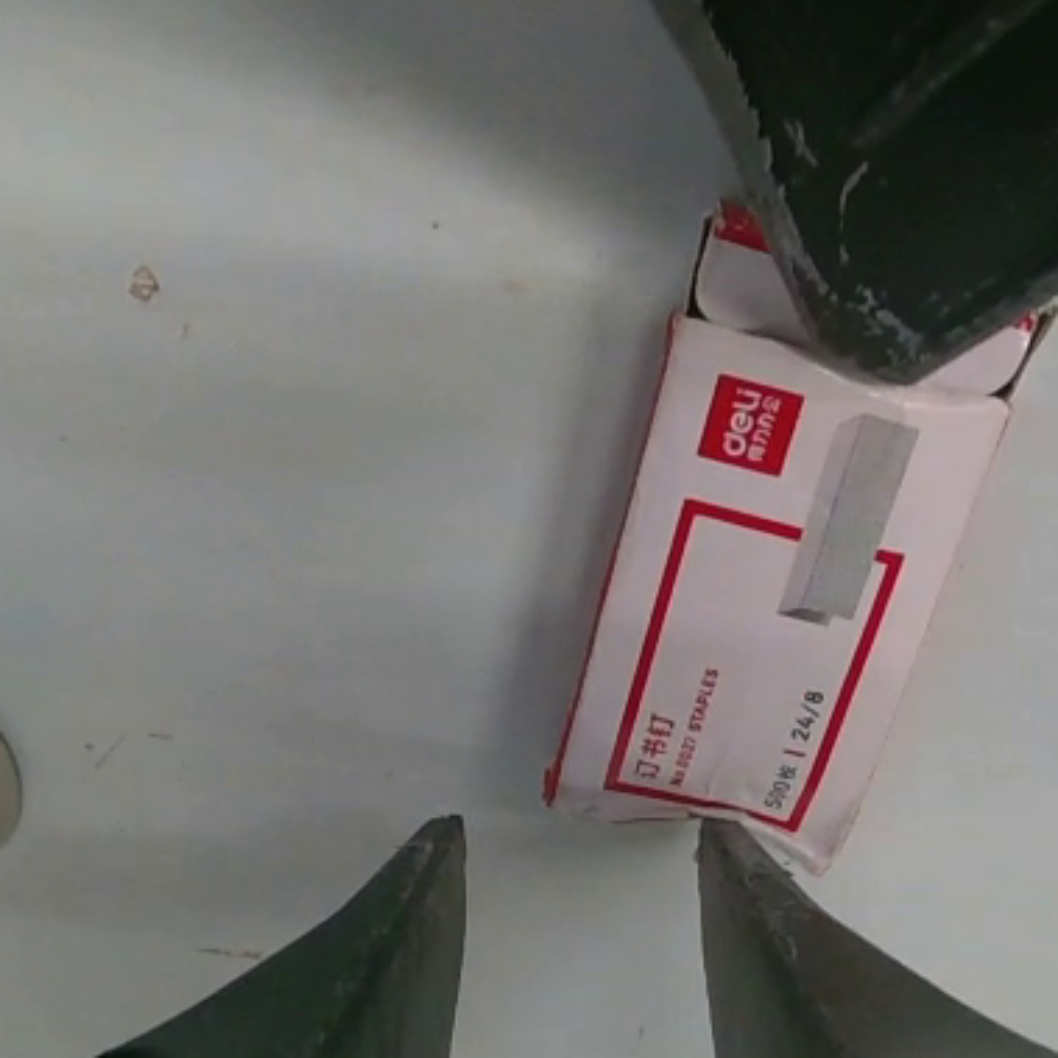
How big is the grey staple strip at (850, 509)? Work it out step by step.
True size: about 2.5 cm
Edges: (813, 621), (881, 418)
Apparent size = sqrt((881 - 813)^2 + (621 - 418)^2) = 214 px
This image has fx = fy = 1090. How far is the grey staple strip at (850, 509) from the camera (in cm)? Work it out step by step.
Depth = focal length * true size / apparent size = 1090 * 2.5 / 214 = 12.7 cm
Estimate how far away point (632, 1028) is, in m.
0.175
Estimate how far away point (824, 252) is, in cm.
8.2
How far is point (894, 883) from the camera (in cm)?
15.7
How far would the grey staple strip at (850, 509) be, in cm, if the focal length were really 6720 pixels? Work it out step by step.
Depth = focal length * true size / apparent size = 6720 * 2.5 / 214 = 78.5 cm
